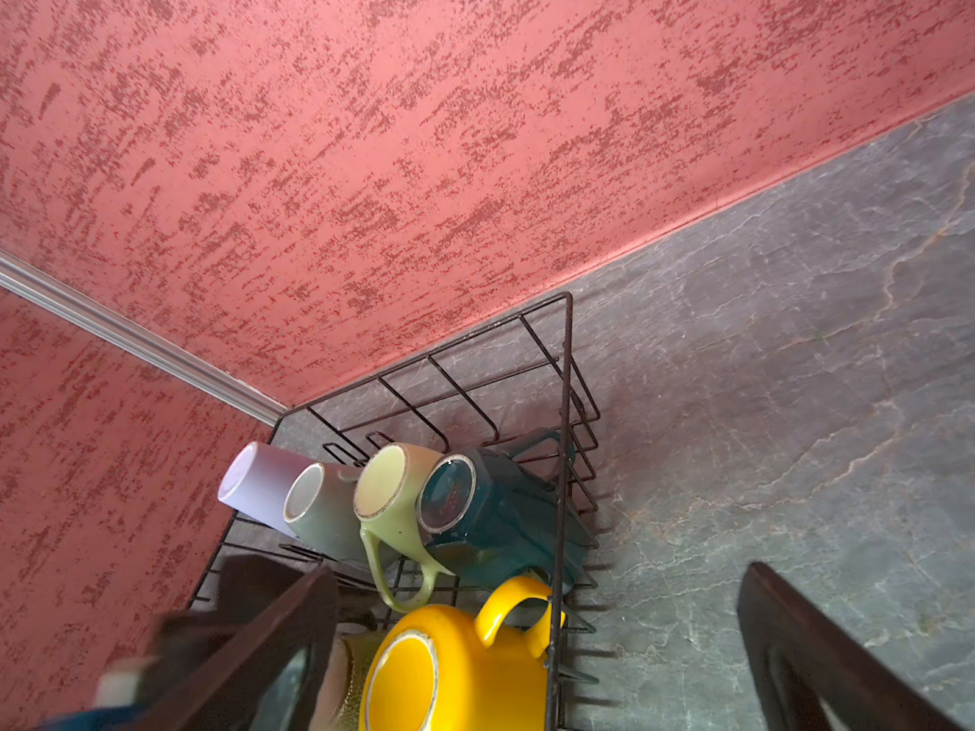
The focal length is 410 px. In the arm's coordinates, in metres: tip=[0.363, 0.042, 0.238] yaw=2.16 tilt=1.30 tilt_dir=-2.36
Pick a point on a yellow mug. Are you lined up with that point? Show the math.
Yellow mug: pixel (460, 670)
Going straight down, the gripper lands at: (762, 709)
Error right in the picture ≈ -0.116 m
Error up in the picture ≈ 0.009 m
Picture right, in the arm's axes = (cos(yaw), sin(yaw)) = (cos(2.16), sin(2.16)) = (-0.556, 0.831)
Picture up, in the arm's axes = (-sin(yaw), cos(yaw)) = (-0.831, -0.556)
Move = error right × picture right + error up × picture up = -0.116 × (-0.556, 0.831) + 0.009 × (-0.831, -0.556) = (0.057, -0.101) m
New position = tip + move = (0.363, 0.042) + (0.057, -0.101) = (0.420, -0.059) m
Length of the move = √(0.057² + (-0.101)²) = 0.116 m
Lined up (within 0.02 m)? 0.116 ≥ 0.02, so no
